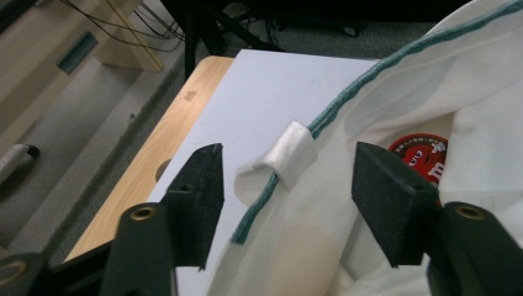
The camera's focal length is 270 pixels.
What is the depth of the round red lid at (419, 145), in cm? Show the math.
Actual size ≈ 3.9 cm
Opposite edges: (406, 135), (443, 165)
Size in pixels = sqrt((443 - 406)^2 + (165 - 135)^2) = 48 px
Distance = focal length * actual size / size in pixels = 270 * 3.9 / 48 = 21.9 cm
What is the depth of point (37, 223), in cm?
124.2
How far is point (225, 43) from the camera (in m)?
1.42
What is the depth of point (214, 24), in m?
1.31
